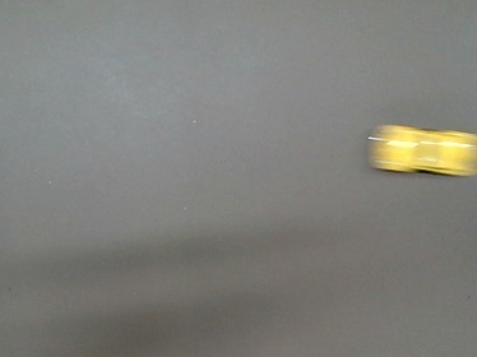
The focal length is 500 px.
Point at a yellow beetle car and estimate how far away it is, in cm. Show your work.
Position in the image: (399, 148)
Endpoints: (426, 170), (429, 130)
Size in the image = √((429 − 426)² + (170 − 130)²) = 40 px
Actual size ≈ 4.4 cm
Distance from the camera = focal length × actual size / size in the image = 500 × 4.4 / 40 = 55.0 cm
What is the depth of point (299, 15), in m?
0.506
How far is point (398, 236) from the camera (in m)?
0.558
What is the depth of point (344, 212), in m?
0.548
